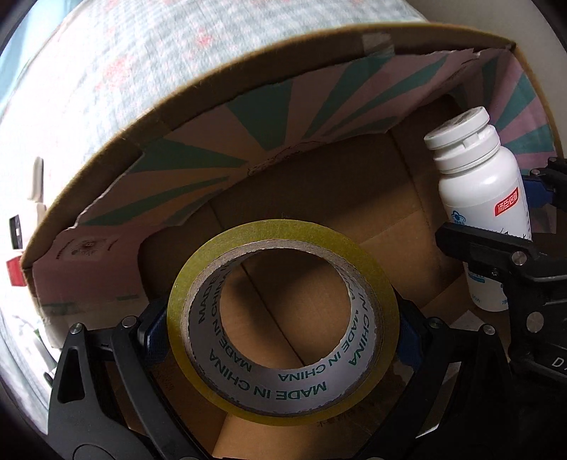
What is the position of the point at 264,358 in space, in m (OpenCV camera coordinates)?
(-0.012, 0.091, 0.121)

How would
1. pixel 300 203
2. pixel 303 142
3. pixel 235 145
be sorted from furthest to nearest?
pixel 300 203, pixel 303 142, pixel 235 145

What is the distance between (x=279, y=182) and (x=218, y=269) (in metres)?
0.056

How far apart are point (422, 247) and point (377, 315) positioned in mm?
71

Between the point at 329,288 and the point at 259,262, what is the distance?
0.044 metres

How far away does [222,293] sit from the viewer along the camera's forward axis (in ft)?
0.392

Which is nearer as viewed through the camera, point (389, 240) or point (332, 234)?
point (332, 234)

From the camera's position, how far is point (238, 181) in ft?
0.358

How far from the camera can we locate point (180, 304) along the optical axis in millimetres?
77

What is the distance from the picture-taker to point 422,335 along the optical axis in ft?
0.200

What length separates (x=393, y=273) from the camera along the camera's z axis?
0.394 feet

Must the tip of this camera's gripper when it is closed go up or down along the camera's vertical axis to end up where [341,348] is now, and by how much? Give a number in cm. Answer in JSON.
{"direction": "down", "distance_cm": 3.7}

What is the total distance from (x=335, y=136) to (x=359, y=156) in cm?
2.4

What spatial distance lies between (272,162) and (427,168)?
9.9 cm

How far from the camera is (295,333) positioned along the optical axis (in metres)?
0.121

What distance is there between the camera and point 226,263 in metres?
0.081

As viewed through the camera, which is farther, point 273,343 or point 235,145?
point 273,343

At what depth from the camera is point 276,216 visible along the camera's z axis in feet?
0.380

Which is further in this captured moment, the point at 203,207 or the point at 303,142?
the point at 203,207

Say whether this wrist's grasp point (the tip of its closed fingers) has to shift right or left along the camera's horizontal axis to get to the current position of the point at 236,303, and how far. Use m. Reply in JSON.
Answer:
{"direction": "left", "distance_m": 0.027}

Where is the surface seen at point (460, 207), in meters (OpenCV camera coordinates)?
(0.084, -0.006, 0.079)

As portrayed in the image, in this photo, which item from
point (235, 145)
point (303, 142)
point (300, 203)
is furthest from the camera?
point (300, 203)

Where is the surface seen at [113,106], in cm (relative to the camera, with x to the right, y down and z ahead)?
(-13.5, -9.0, 11.6)

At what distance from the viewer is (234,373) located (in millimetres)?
90

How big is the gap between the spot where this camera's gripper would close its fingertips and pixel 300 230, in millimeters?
61

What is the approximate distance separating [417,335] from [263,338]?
0.091m

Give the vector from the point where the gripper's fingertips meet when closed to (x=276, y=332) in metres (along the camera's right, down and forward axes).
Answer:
(-0.004, 0.035, -0.009)
